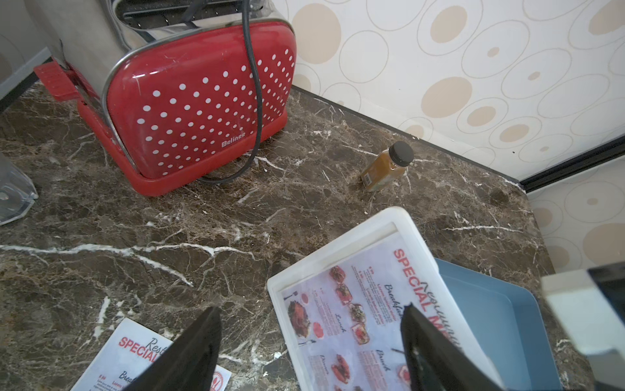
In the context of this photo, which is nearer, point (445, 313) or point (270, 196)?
point (445, 313)

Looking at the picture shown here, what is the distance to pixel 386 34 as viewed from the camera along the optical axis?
434 millimetres

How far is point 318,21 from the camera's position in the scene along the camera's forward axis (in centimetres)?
43.2

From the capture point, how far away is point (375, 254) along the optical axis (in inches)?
7.85

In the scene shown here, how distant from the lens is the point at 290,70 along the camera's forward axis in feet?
1.06

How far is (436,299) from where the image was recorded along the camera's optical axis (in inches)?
6.39

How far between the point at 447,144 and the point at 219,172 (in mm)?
617

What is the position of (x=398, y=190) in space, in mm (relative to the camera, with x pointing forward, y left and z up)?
(483, -196, 10)

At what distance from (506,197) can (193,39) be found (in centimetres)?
78.2

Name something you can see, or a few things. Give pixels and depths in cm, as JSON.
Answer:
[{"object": "menu", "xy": [359, 314], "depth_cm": 20.3}]

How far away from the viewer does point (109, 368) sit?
0.770 feet

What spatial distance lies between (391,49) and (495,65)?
0.712 ft

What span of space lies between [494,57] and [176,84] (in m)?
0.57

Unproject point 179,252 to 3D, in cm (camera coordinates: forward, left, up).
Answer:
(30.0, 17.9, -7.4)

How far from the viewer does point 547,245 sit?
2.054 feet

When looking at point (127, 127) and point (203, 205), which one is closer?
point (127, 127)

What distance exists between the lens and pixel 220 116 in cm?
27.8

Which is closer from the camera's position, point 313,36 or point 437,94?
point 313,36
